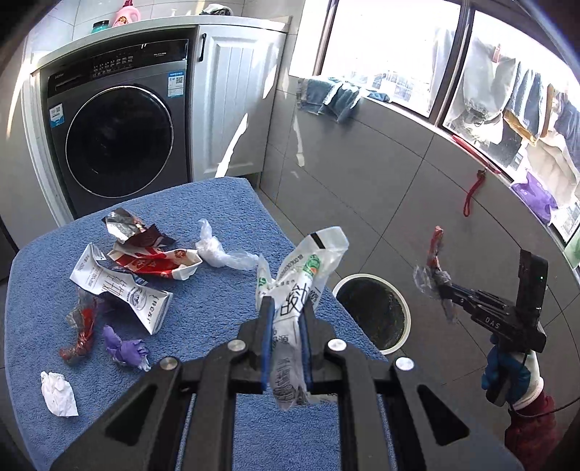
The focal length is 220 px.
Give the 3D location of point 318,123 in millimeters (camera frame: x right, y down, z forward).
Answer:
(121, -468, 768)

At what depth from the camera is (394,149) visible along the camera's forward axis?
557 millimetres

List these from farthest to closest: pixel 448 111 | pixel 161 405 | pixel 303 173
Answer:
pixel 303 173
pixel 448 111
pixel 161 405

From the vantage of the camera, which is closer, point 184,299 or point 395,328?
point 184,299

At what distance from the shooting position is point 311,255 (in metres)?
0.139

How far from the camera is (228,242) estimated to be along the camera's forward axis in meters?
0.344

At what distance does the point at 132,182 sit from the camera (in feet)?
2.501

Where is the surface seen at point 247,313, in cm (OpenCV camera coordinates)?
(-4.9, 8.8, 26.9)

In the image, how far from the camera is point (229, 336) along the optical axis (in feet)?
0.800

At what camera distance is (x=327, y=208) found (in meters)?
0.899

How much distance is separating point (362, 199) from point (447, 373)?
741mm

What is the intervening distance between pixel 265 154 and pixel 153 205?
90.4 cm

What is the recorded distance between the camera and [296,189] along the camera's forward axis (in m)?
1.033

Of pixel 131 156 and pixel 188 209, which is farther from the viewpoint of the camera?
pixel 131 156

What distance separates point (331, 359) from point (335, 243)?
82mm

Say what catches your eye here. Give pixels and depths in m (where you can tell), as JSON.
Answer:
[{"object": "blue-towelled table", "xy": [218, 203], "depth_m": 0.404}, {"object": "white carton", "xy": [123, 290], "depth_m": 0.204}, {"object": "foil wrapper", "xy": [121, 225], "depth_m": 0.238}, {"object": "washing machine", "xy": [116, 134], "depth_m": 0.587}, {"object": "red plastic scrap", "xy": [80, 326]}, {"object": "white tissue ball", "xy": [58, 393]}]

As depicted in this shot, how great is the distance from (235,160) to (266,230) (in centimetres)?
85.2

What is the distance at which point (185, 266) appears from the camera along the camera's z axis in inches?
10.56
